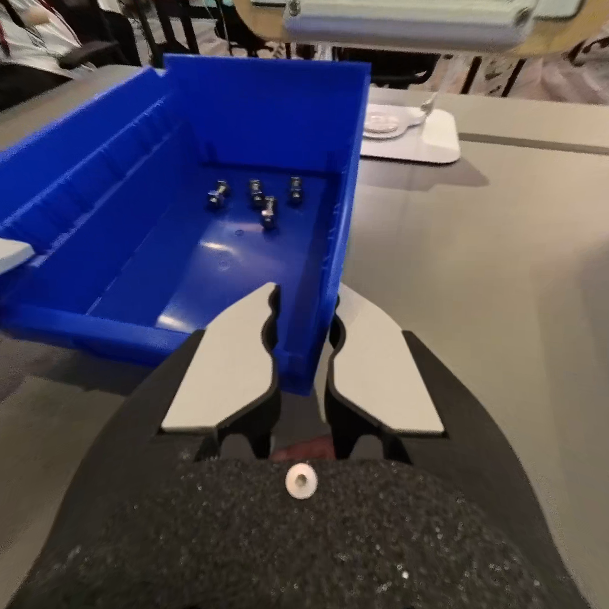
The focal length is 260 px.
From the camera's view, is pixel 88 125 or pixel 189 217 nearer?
pixel 88 125

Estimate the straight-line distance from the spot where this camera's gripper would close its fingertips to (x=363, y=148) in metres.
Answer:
0.30

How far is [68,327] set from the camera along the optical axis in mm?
139

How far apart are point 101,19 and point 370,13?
1332 mm

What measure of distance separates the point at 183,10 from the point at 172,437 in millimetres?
2966

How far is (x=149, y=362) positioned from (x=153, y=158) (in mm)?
215

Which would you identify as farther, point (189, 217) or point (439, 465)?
point (189, 217)

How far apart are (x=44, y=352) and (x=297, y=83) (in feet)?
1.06

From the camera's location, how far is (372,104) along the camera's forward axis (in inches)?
17.35

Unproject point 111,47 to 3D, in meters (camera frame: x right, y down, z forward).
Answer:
(-0.690, -0.920, 0.914)

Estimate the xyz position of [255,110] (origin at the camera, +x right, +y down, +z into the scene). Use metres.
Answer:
(-0.053, -0.210, 0.278)

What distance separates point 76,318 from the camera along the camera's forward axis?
142 mm

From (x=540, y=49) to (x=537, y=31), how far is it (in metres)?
0.01

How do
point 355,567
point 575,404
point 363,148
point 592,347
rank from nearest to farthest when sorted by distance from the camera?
point 355,567, point 575,404, point 592,347, point 363,148

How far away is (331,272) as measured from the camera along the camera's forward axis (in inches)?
4.21

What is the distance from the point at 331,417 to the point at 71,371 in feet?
0.69

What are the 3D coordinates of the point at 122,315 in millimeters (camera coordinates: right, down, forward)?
(-149, 9, 209)

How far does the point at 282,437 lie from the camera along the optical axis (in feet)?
0.52

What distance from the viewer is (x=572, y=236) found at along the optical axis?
0.830 ft

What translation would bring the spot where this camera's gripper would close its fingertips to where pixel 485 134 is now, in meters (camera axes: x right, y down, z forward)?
(0.266, -0.240, 0.231)

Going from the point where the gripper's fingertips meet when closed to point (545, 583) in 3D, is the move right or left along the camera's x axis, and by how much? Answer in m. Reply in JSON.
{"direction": "right", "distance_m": 0.039}

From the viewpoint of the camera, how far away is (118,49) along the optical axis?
96.3 centimetres

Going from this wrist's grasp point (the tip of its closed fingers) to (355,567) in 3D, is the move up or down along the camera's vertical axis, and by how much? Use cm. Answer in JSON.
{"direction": "down", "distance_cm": 5.0}

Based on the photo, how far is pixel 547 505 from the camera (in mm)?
138

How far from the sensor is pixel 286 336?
197 millimetres

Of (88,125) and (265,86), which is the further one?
(265,86)

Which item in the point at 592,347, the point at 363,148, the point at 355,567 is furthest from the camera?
the point at 363,148
